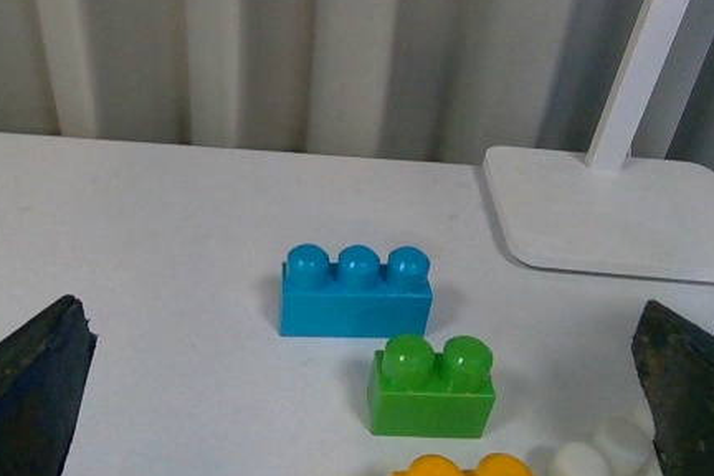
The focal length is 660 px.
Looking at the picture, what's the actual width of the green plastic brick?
7 centimetres
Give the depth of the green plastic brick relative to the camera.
36 centimetres
